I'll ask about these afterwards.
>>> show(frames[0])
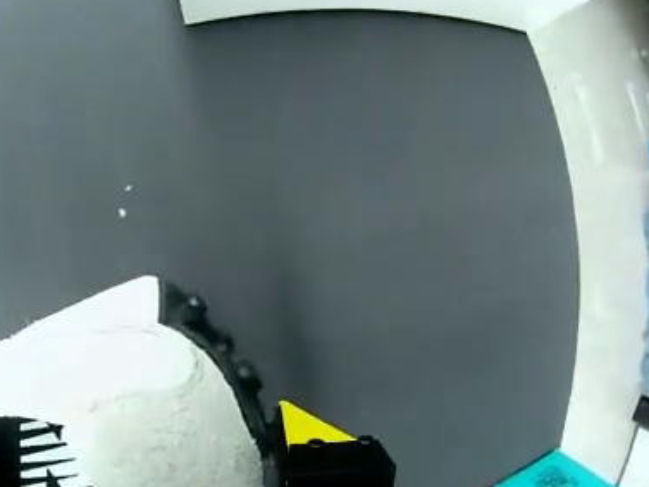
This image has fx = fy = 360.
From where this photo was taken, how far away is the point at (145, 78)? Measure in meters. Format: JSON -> {"value_m": 0.188}
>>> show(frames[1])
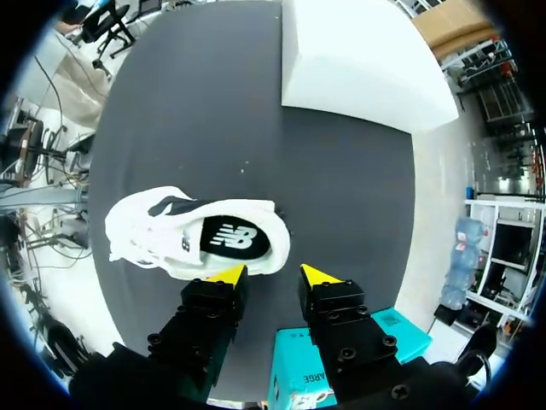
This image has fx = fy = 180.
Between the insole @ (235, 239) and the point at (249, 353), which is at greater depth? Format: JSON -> {"value": "point at (249, 353)"}
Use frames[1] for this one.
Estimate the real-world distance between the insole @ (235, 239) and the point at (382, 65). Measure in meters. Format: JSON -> {"value_m": 0.291}
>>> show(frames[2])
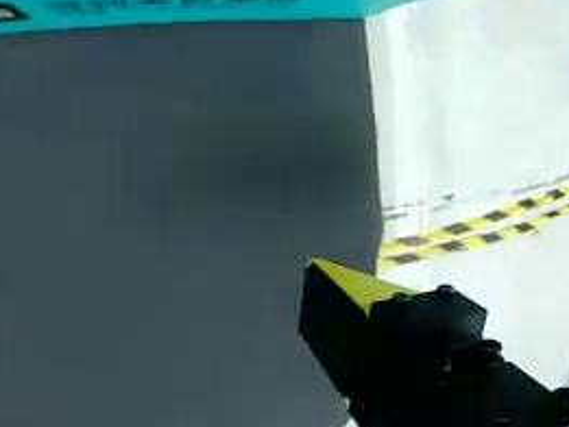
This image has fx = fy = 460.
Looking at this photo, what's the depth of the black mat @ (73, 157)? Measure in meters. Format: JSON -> {"value_m": 0.295}
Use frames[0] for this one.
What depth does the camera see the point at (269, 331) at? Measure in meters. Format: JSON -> {"value_m": 0.208}
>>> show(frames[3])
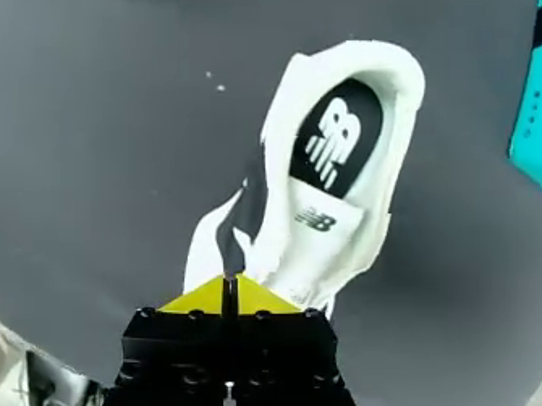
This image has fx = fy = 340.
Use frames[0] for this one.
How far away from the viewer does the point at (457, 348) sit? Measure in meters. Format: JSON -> {"value_m": 0.244}
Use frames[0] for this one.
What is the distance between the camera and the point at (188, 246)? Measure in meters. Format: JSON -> {"value_m": 0.196}
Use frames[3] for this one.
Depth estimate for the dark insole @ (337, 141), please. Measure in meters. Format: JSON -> {"value_m": 0.238}
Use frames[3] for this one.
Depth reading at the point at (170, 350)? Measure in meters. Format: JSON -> {"value_m": 0.075}
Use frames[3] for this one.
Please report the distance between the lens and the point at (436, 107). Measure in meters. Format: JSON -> {"value_m": 0.279}
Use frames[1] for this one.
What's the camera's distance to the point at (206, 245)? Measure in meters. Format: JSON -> {"value_m": 0.225}
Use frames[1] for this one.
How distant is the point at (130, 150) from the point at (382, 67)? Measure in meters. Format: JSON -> {"value_m": 0.404}
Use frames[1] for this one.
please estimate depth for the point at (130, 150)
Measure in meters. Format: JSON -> {"value_m": 0.240}
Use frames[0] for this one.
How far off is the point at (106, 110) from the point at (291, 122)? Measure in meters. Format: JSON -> {"value_m": 0.114}
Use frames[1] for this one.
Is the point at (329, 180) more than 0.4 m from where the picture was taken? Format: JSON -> {"value": false}
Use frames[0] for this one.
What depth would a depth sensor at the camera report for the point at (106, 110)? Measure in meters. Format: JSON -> {"value_m": 0.181}
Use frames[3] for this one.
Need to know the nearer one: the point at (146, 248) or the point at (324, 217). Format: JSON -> {"value": "point at (324, 217)"}
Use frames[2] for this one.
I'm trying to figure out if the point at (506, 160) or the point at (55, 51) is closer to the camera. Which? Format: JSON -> {"value": "point at (55, 51)"}
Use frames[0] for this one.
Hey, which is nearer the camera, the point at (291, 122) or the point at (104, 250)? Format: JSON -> {"value": "point at (104, 250)"}
